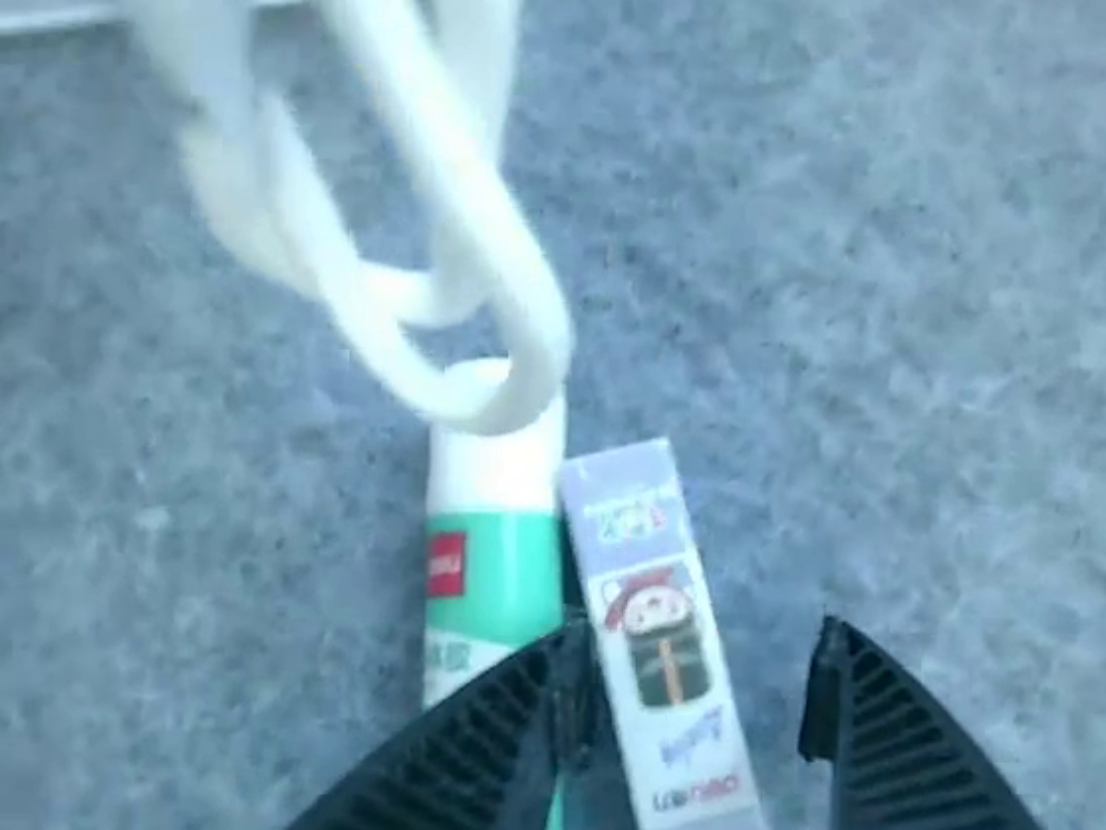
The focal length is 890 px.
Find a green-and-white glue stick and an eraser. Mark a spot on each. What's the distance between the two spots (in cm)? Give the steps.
Green-and-white glue stick: at (497, 600), depth ≈ 13.4 cm
Eraser: at (686, 755), depth ≈ 12.5 cm
Offset across the image ≈ 3.5 cm
Depth offset = 13.4 - 12.5 = 0.9 cm
Distance = √(offset across the image² + depth offset²) = √(3.5² + 0.9²) = 3.6 cm
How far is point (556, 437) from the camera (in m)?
0.142
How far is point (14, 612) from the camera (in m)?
0.147
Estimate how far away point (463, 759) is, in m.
0.098
